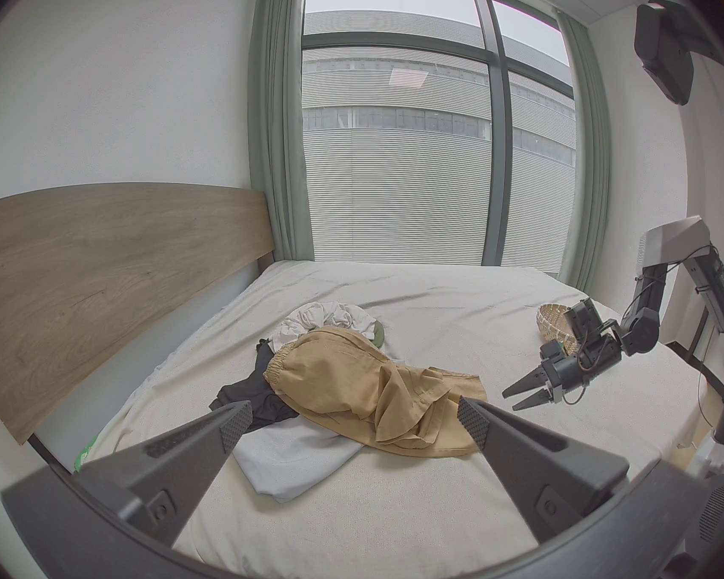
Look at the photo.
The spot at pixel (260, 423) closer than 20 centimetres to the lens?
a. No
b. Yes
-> a
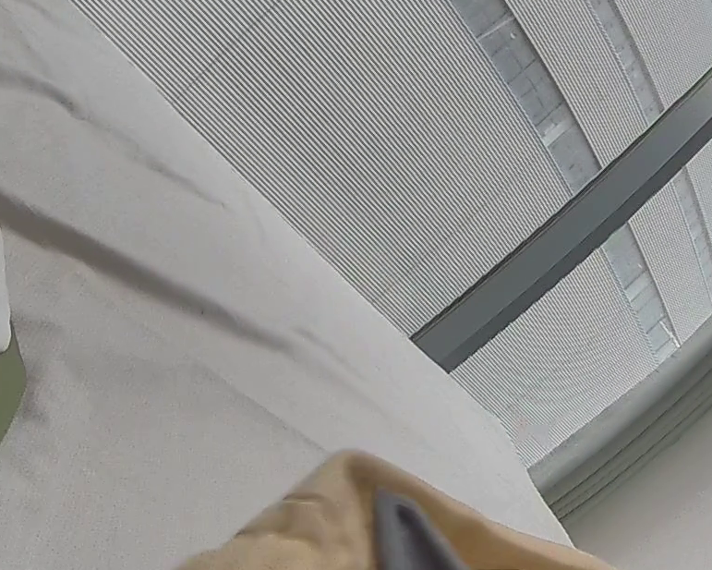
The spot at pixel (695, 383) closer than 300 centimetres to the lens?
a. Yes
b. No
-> a
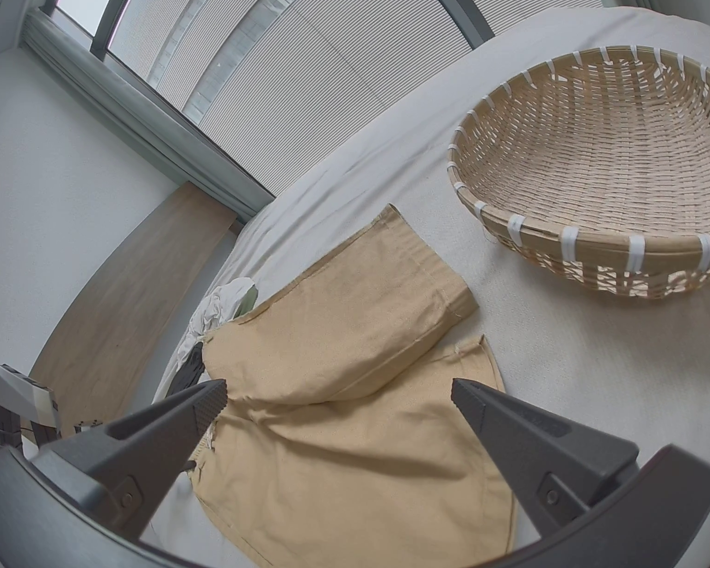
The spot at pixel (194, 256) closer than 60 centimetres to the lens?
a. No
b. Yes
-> a
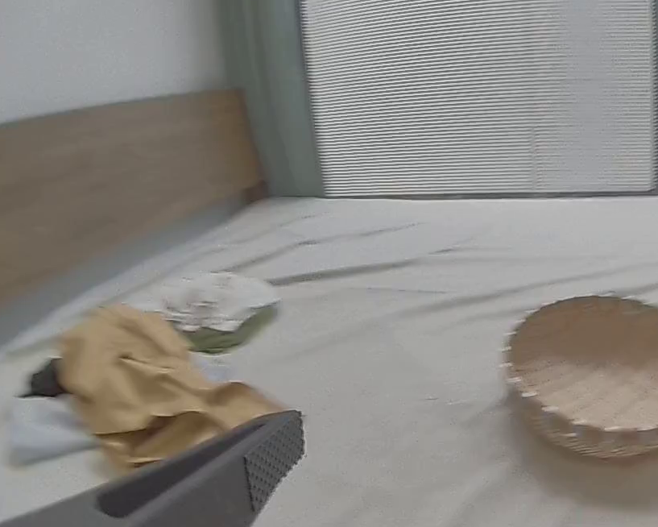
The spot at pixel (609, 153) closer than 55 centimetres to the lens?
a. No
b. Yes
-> a
